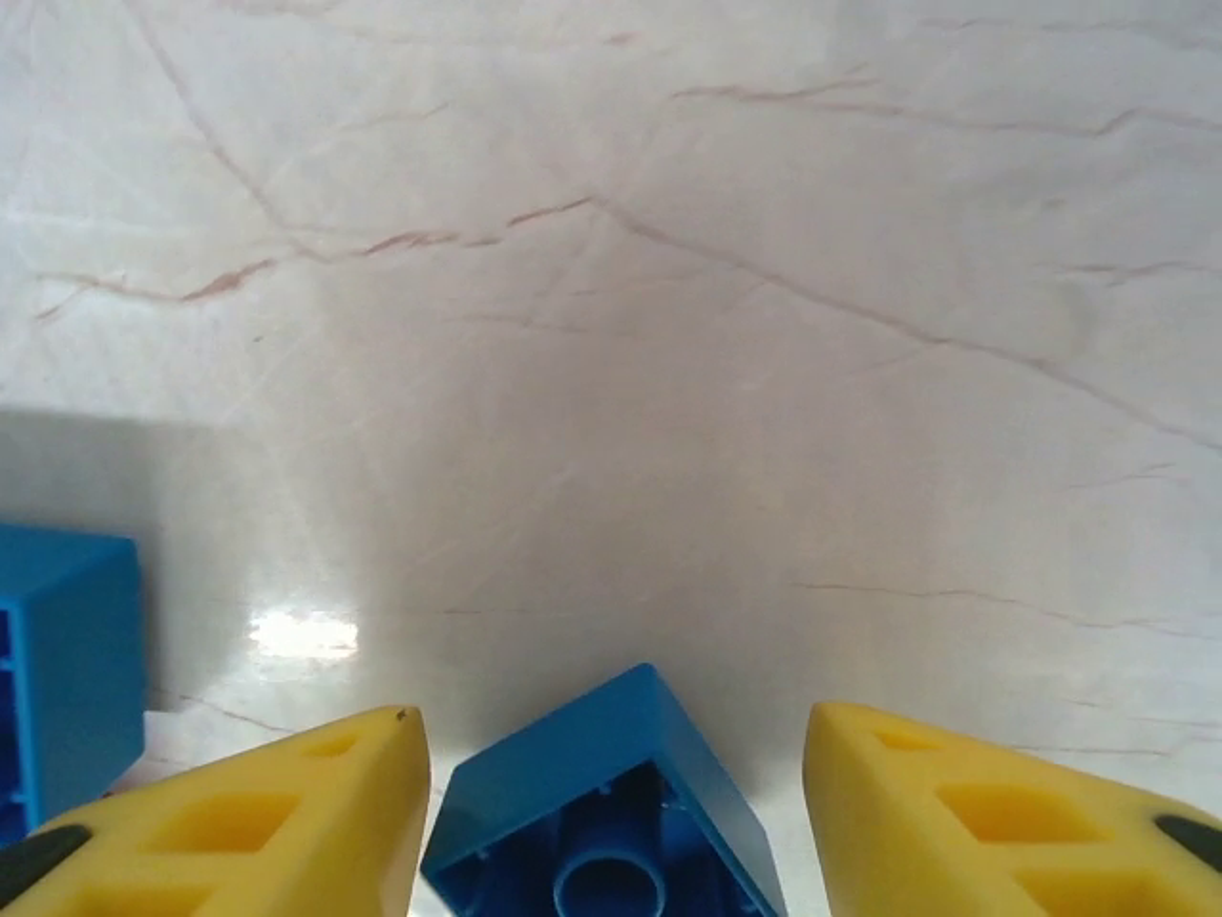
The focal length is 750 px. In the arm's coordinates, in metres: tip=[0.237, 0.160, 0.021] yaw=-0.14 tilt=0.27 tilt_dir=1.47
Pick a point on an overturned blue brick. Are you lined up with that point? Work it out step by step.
Overturned blue brick: pixel (602, 822)
Going straight down, the gripper lands at: (614, 744)
Offset right in the picture ≈ -0.001 m
Offset up in the picture ≈ -0.004 m
Picture right, in the arm's axes = (cos(yaw), sin(yaw)) = (cos(-0.14), sin(-0.14)) = (0.990, -0.140)
Picture up, in the arm's axes = (-sin(yaw), cos(yaw)) = (0.140, 0.990)
Move = offset right · picture right + offset up · picture up = -0.001 · (0.990, -0.140) + (-0.004) · (0.140, 0.990) = (-0.002, -0.004) m
Target = tip + move = (0.237, 0.160) + (-0.002, -0.004) = (0.235, 0.156) m
Distance to move = √((-0.002)² + (-0.004)²) = 0.004 m
Lined up (within 0.02 m)? 0.004 < 0.02, so yes
